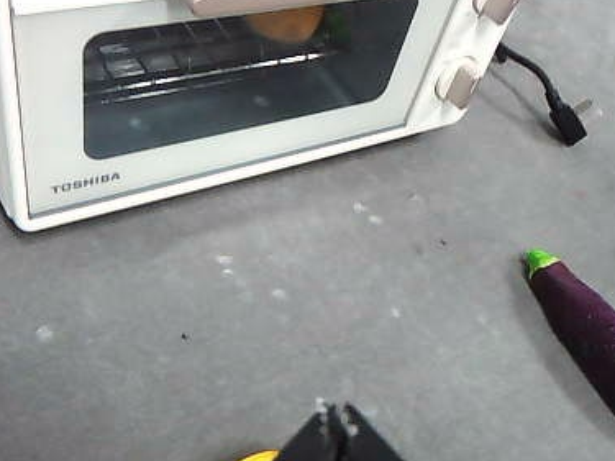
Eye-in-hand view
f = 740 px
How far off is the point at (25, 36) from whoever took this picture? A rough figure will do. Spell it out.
Thirty-six centimetres
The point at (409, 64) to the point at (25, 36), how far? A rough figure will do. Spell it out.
Twenty-seven centimetres
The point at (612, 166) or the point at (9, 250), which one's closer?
The point at (9, 250)
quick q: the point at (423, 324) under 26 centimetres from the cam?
No
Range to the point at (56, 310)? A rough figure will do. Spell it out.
Forty-five centimetres
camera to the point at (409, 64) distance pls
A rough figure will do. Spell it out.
Fifty-four centimetres
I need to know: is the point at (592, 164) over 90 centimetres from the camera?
No
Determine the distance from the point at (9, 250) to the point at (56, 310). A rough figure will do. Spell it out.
Six centimetres
